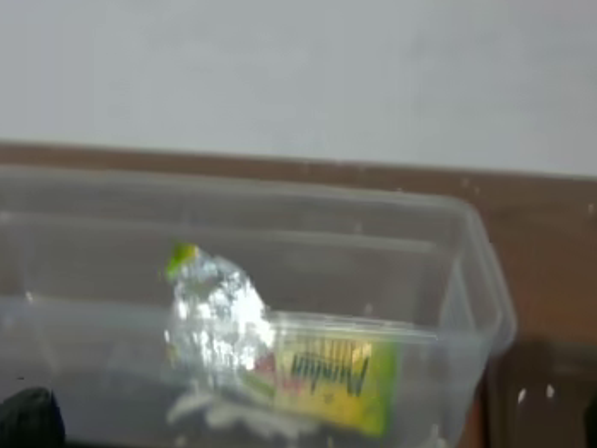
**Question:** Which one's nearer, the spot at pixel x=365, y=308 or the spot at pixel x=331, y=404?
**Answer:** That's the spot at pixel x=331, y=404.

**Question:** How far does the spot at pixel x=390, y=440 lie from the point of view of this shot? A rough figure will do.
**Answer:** Looks like 28 centimeters.

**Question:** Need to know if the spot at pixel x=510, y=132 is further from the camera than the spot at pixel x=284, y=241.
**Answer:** yes

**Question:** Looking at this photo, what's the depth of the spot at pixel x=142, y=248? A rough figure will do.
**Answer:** 37 centimeters.

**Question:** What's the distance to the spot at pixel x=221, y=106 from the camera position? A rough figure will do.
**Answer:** The camera is 61 centimeters from the spot at pixel x=221, y=106.

